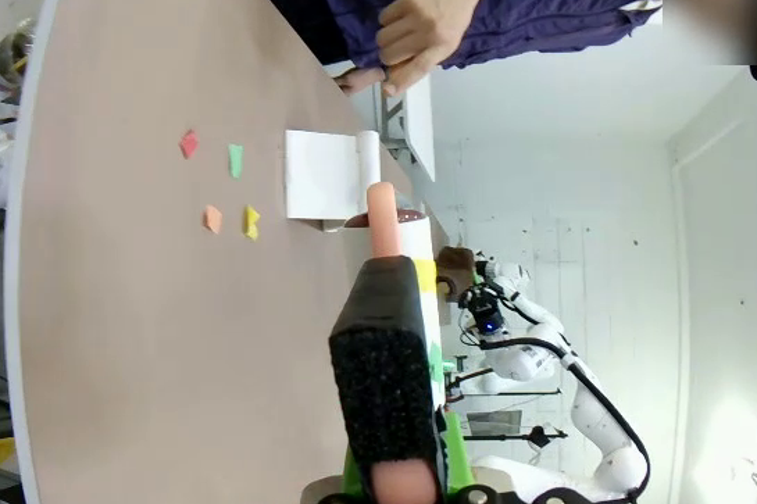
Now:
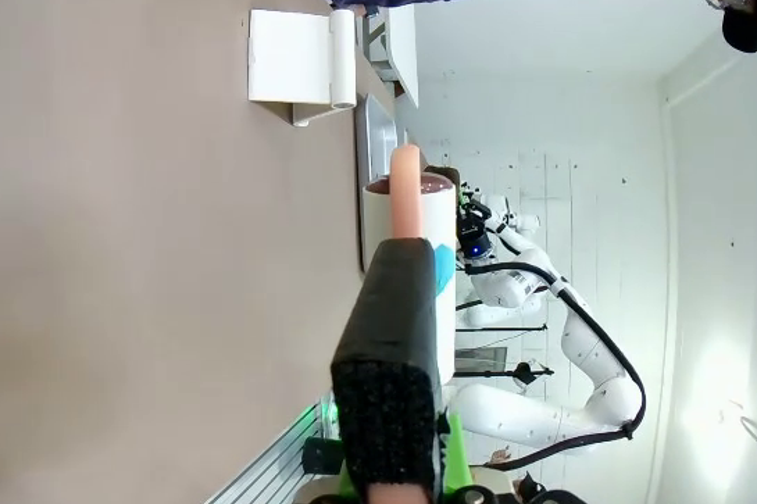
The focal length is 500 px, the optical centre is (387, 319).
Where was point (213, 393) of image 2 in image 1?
[257, 480]
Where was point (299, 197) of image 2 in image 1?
[328, 296]
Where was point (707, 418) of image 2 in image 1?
[719, 475]
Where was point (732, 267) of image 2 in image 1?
[742, 325]
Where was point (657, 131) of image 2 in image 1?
[667, 192]
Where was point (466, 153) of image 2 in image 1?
[480, 219]
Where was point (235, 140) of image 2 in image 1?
[275, 257]
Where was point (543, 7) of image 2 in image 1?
[554, 75]
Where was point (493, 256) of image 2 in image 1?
[506, 331]
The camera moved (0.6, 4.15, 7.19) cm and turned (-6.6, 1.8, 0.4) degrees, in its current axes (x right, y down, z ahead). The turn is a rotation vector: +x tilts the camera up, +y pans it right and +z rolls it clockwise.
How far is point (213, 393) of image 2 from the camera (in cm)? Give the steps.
In image 1: (257, 480)
Lens distortion: too large to triangulate
Depth ~ 40.4 cm
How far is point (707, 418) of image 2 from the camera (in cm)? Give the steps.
In image 1: (719, 475)
Lens distortion: too large to triangulate
Depth ~ 286.5 cm
